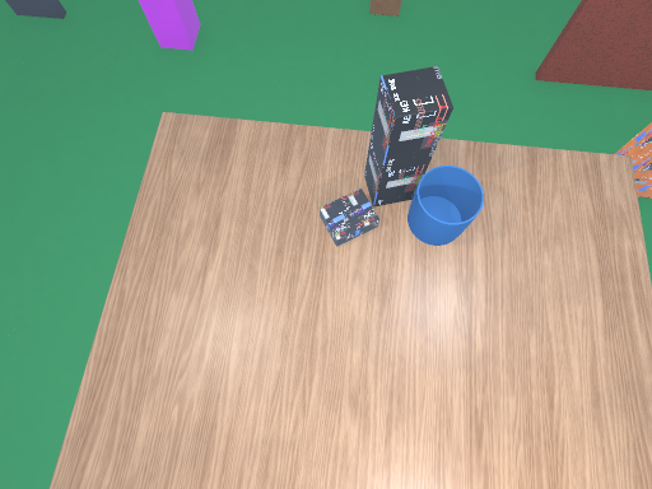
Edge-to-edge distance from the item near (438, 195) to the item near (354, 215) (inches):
2
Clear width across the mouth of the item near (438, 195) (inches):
4
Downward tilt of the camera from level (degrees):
70
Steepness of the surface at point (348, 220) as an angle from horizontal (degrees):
0
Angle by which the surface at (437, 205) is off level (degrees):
0
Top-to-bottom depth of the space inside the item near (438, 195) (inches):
4
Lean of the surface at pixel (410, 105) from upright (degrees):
90
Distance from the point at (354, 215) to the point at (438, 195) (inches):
6
